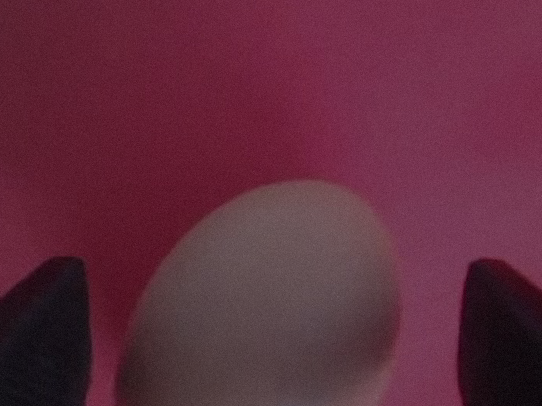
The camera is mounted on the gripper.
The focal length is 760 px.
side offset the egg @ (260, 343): 0.3 cm left
